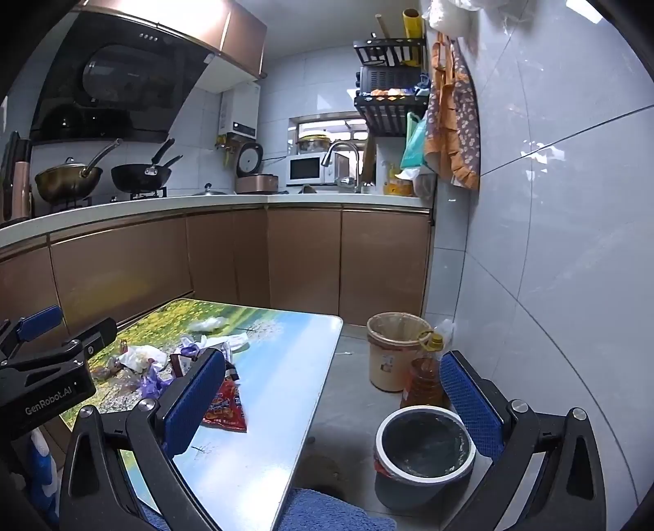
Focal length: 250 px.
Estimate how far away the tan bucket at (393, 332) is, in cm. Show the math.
Real span ≈ 34.7 cm
Edge pixels: (372, 383), (405, 312)
Apparent span = √((405 − 372)² + (383 − 312)²) = 78 px
Depth = focal length × real span ÷ apparent span = 250 × 34.7 ÷ 78 = 111.2 cm
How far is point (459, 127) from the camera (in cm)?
71.8
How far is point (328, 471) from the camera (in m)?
0.597
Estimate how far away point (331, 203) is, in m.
1.253
